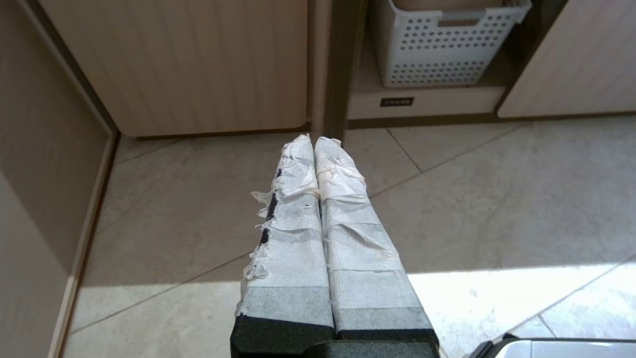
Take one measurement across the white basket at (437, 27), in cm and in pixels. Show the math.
Actual span: about 27.8 cm
Endpoints: (371, 30), (512, 25)
Span in pixels = sqrt((512 - 371)^2 + (30 - 25)^2) = 141 px
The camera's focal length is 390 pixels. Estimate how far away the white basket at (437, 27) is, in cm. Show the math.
Distance = focal length * actual span / span in pixels = 390 * 27.8 / 141 = 76.9 cm
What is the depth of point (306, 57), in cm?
70.7
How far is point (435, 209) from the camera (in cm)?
80.5
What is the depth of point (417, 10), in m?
0.735
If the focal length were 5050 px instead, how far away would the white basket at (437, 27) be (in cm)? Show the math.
Distance = focal length * actual span / span in pixels = 5050 * 27.8 / 141 = 995.7 cm
